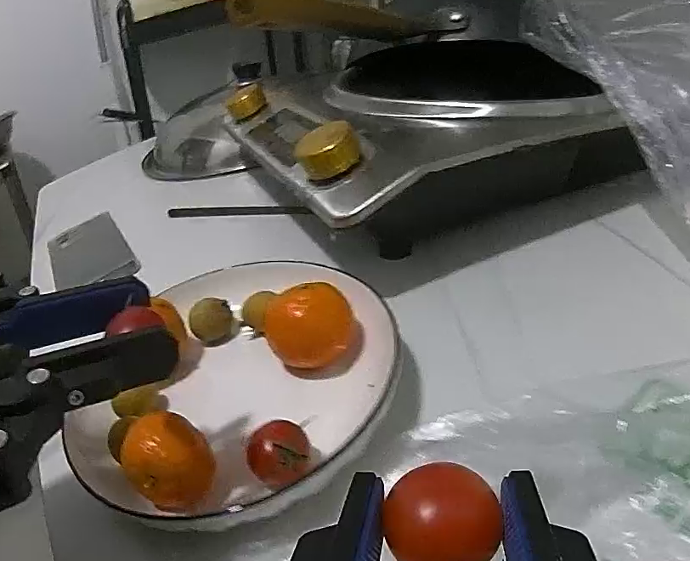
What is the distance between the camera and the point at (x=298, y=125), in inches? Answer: The distance from the camera to the point at (x=298, y=125) is 16.6 inches.
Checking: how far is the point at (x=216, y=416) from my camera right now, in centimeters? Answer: Relative to the camera, the point at (x=216, y=416) sits at a depth of 25.4 centimeters.
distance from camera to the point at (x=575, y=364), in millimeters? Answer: From where the picture was taken, the point at (x=575, y=364) is about 250 millimeters away.
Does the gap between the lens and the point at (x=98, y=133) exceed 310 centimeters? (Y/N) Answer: N
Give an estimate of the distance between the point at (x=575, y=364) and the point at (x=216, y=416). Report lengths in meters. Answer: The estimated distance from the point at (x=216, y=416) to the point at (x=575, y=364) is 0.187 meters.
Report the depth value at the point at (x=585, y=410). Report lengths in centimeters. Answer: The estimated depth of the point at (x=585, y=410) from the camera is 19.6 centimeters.
